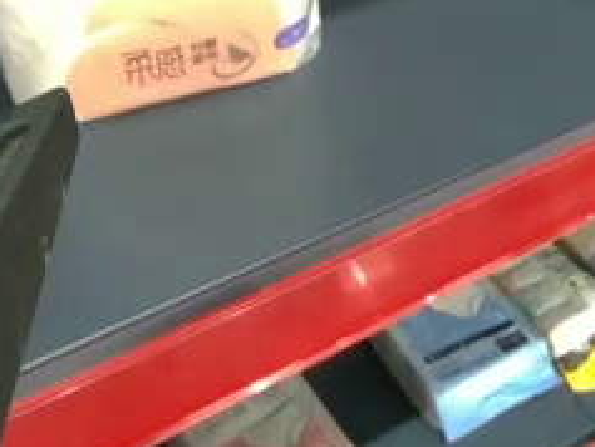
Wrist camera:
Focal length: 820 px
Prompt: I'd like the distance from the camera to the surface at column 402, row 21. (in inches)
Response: 17.9

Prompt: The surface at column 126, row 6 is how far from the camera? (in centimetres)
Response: 36.5

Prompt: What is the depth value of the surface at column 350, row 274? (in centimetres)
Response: 35.5

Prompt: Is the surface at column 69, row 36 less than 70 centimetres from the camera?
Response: Yes

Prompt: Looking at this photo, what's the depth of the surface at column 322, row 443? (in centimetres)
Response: 70.2

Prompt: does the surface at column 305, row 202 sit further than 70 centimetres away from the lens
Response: No

